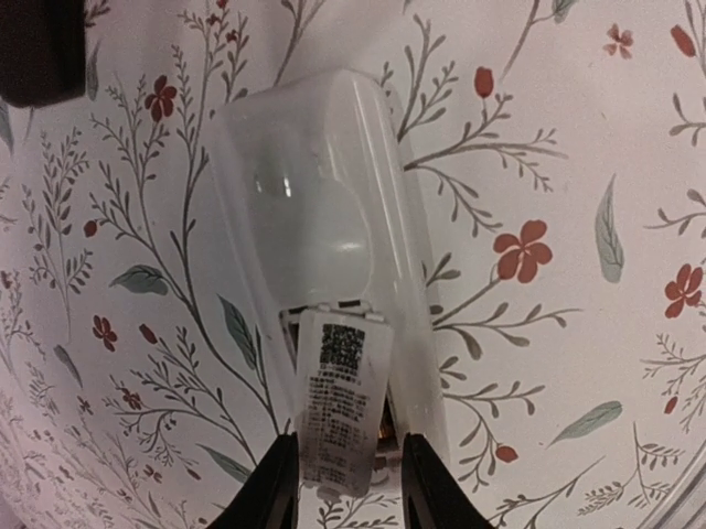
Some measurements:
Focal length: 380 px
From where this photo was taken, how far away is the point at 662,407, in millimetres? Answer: I'd say 102 mm.
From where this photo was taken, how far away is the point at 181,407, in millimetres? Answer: I'd say 145 mm.
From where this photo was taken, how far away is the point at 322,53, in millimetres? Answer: I'd say 94 mm.
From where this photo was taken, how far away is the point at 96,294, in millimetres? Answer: I'd say 137 mm.
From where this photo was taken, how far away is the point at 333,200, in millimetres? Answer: I'd say 84 mm.
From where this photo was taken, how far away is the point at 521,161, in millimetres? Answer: I'd say 92 mm.
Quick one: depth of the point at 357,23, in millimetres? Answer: I'd estimate 90 mm.
